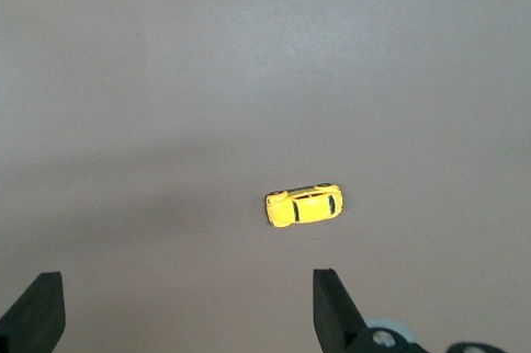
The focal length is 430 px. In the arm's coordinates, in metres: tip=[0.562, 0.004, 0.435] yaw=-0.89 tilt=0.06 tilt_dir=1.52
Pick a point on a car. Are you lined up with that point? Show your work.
Car: at (308, 203)
Where the gripper would land: (222, 141)
Error right in the image ≈ 0.117 m
Error up in the image ≈ -0.079 m
Image right, in the arm's axes = (cos(yaw), sin(yaw)) = (cos(-0.89), sin(-0.89)) = (0.629, -0.777)
Image up, in the arm's axes = (-sin(yaw), cos(yaw)) = (0.777, 0.629)
Move = error right × image right + error up × image up = 0.117 × (0.629, -0.777) + (-0.079) × (0.777, 0.629) = (0.012, -0.141) m
New position = tip + move = (0.562, 0.004) + (0.012, -0.141) = (0.574, -0.137) m
Length of the move = √(0.012² + (-0.141)²) = 0.142 m
Lined up (within 0.02 m)? 0.142 ≥ 0.02, so no
